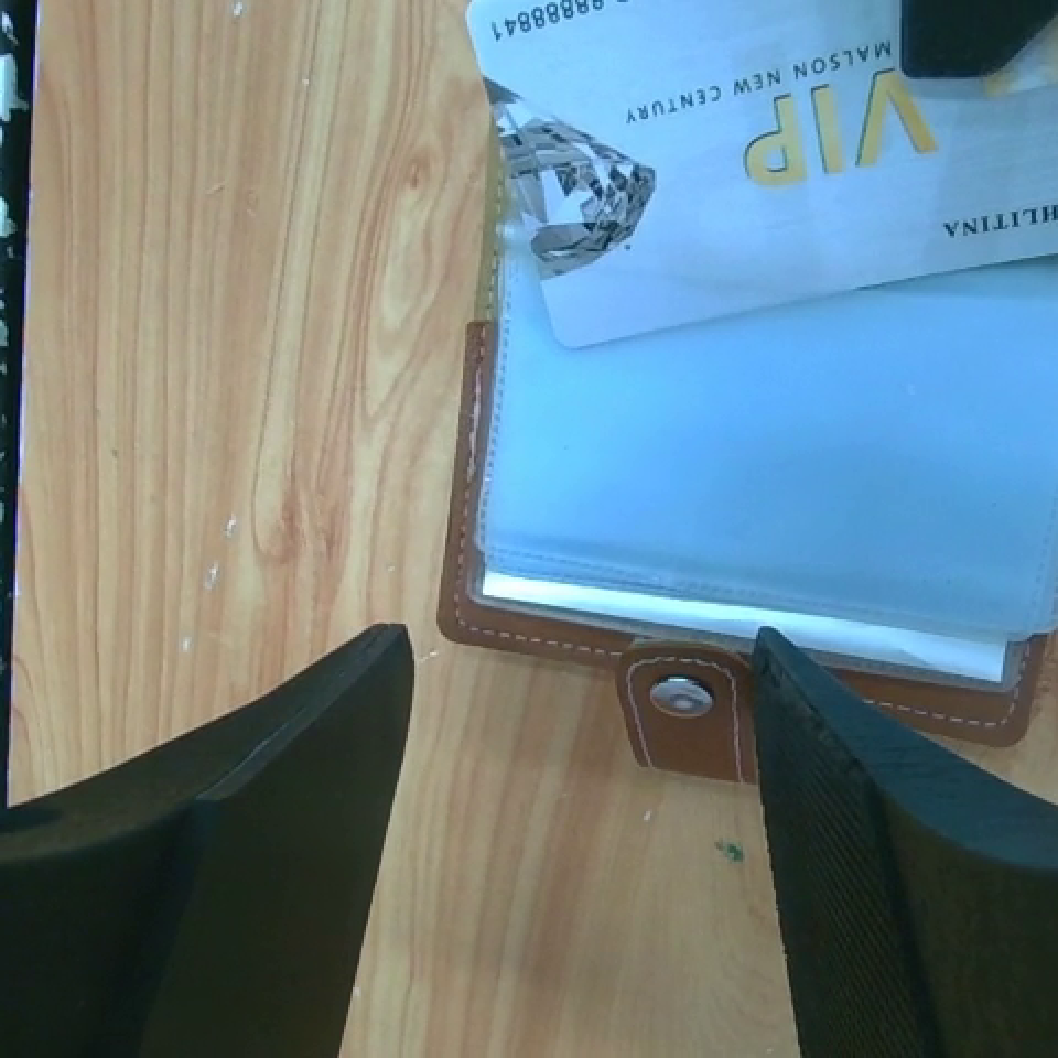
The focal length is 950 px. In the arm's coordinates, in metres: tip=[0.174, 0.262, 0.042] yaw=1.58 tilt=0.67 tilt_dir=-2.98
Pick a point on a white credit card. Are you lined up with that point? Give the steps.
White credit card: pixel (743, 175)
Spot straight below the gripper: (581, 626)
Error right in the picture ~ 0.025 m
Error up in the picture ~ 0.072 m
Picture right, in the arm's axes = (cos(yaw), sin(yaw)) = (cos(1.58), sin(1.58)) = (-0.009, 1.000)
Picture up, in the arm's axes = (-sin(yaw), cos(yaw)) = (-1.000, -0.009)
Move = error right * picture right + error up * picture up = 0.025 * (-0.009, 1.000) + 0.072 * (-1.000, -0.009) = (-0.072, 0.024) m
Goal = tip + move = (0.174, 0.262) + (-0.072, 0.024) = (0.102, 0.286) m
Length of the move = sqrt((-0.072)**2 + 0.024**2) = 0.076 m
Lined up (within 0.02 m)? 0.076 >= 0.02, so no
